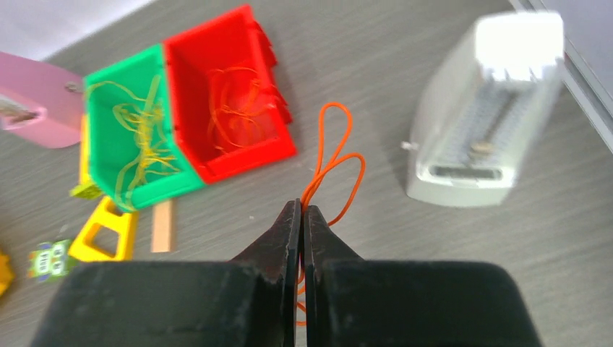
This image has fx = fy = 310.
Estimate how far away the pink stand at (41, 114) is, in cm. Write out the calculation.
Physical size ≈ 12.7 cm
Opposite edges: (41, 62), (41, 145)
Apparent size = 145 − 62 = 83 px
Depth = focal length × physical size ÷ apparent size = 310 × 12.7 ÷ 83 = 47.4 cm
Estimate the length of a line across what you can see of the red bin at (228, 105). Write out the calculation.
Physical size ≈ 18.2 cm
Opposite edges: (200, 25), (249, 169)
Apparent size = √((249 − 200)² + (169 − 25)²) = 152 px
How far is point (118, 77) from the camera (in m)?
0.406
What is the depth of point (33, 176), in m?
0.505
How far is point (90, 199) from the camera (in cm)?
45.8
